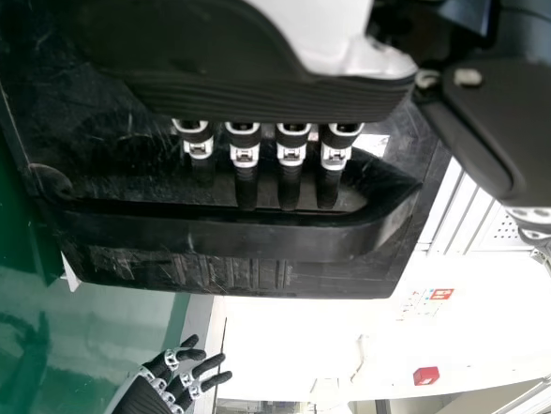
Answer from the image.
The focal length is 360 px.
Input: The point at <126, 176> vs the point at <57, 45>, which is nearer the lens?
Output: the point at <57, 45>
Input: depth from camera for the point at <23, 23>
In cm, please.
Output: 12.5 centimetres
Input: Estimate, in the real 3D scene, the distance from the point at <126, 176> to the point at <470, 354>. In cm, please.
Output: 129.7 centimetres
